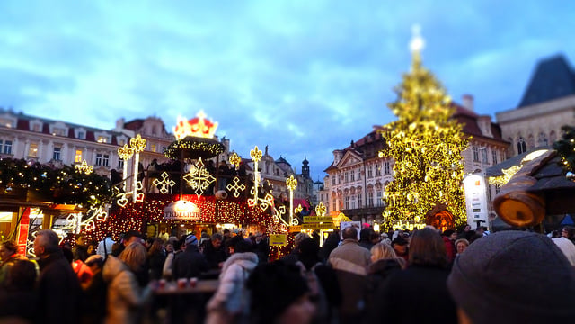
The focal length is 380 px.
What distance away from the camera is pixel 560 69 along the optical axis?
3195mm

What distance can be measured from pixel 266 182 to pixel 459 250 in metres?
13.3

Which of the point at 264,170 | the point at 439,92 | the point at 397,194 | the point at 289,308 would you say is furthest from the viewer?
the point at 264,170

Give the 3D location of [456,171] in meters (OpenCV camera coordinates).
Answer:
(6.21, 0.35, 14.05)

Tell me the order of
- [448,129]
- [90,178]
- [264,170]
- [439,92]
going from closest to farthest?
1. [439,92]
2. [448,129]
3. [90,178]
4. [264,170]

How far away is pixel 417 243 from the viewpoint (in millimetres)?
3908

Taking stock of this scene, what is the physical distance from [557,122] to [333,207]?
53447 mm

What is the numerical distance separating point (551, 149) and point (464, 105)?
232 centimetres

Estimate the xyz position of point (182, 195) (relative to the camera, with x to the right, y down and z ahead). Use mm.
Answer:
(-4704, 1514, 17234)

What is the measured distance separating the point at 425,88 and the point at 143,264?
16.6 feet

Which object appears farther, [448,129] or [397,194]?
[397,194]

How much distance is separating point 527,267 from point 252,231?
1494cm

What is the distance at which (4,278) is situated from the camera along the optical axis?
5273 mm

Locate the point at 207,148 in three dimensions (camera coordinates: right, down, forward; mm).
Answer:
(-3820, -662, 18219)

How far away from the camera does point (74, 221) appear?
52.1 feet

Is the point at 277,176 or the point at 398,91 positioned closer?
the point at 398,91

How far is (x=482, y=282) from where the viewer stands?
12.2 ft

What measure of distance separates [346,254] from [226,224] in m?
14.4

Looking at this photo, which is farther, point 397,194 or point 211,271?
point 397,194

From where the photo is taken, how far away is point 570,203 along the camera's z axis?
5.12 m

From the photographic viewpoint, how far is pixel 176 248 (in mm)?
10266

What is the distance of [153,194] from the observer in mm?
17297

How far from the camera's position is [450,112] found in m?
6.17
